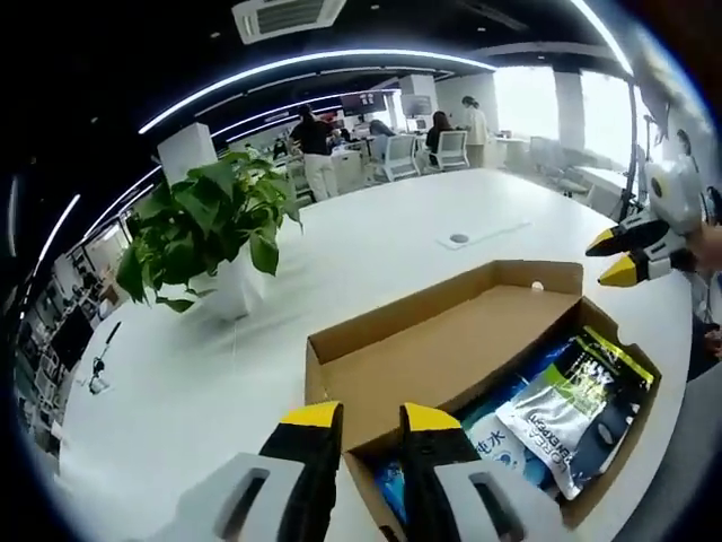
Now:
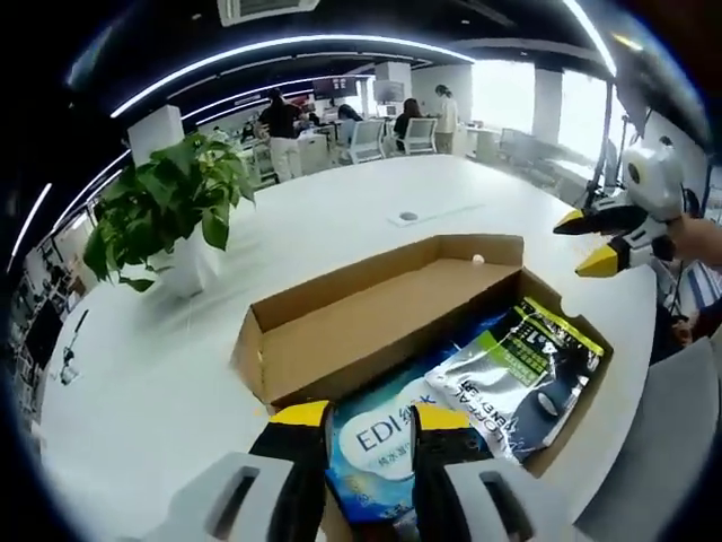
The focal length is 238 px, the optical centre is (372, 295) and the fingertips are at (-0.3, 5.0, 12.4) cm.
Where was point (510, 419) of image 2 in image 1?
[573, 450]
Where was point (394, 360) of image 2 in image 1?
[468, 398]
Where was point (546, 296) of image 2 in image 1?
[604, 325]
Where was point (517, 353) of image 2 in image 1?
[579, 385]
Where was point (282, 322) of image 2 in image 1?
[342, 354]
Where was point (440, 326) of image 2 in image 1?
[513, 363]
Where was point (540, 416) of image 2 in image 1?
[599, 445]
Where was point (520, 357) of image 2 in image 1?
[582, 389]
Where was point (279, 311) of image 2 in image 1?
[338, 342]
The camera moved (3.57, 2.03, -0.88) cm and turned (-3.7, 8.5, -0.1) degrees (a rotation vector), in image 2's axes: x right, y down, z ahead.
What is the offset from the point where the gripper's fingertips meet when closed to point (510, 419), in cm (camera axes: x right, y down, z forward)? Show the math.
Match in image 1: (573, 450)
Lens distortion: too large to triangulate
Depth: about 14.7 cm
Right of the camera: about 11.0 cm
Down from the camera: about 9.9 cm
From the fingertips = (right, down, depth) - fingertips = (11.0, 9.9, 14.7) - (-0.3, 5.0, 12.4) = (11.3, 4.9, 2.3) cm
Between the fingers? no
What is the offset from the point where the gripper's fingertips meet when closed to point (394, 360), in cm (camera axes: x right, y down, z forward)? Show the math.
Match in image 1: (468, 398)
Lens distortion: too large to triangulate
Depth: about 19.8 cm
Right of the camera: about 1.9 cm
Down from the camera: about 5.6 cm
From the fingertips = (right, down, depth) - fingertips = (1.9, 5.6, 19.8) - (-0.3, 5.0, 12.4) = (2.2, 0.6, 7.4) cm
Between the fingers? no
